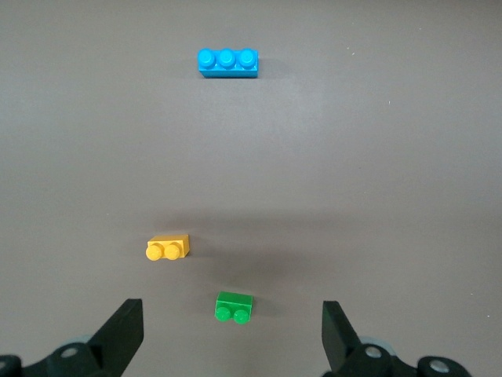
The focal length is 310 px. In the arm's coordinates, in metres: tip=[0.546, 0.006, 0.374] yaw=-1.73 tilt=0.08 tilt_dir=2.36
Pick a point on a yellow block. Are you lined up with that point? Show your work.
Yellow block: at (171, 247)
Going straight down, the gripper lands at: (257, 193)
Offset right in the picture ≈ -0.143 m
Offset up in the picture ≈ -0.080 m
Picture right, in the arm's axes = (cos(yaw), sin(yaw)) = (cos(-1.73), sin(-1.73)) = (-0.159, -0.987)
Picture up, in the arm's axes = (-sin(yaw), cos(yaw)) = (0.987, -0.159)
Move = offset right × picture right + offset up × picture up = -0.143 × (-0.159, -0.987) + (-0.080) × (0.987, -0.159) = (-0.056, 0.154) m
New position = tip + move = (0.546, 0.006) + (-0.056, 0.154) = (0.490, 0.160) m
Distance to move = √((-0.056)² + 0.154²) = 0.164 m
Lined up (within 0.02 m)? 0.164 ≥ 0.02, so no
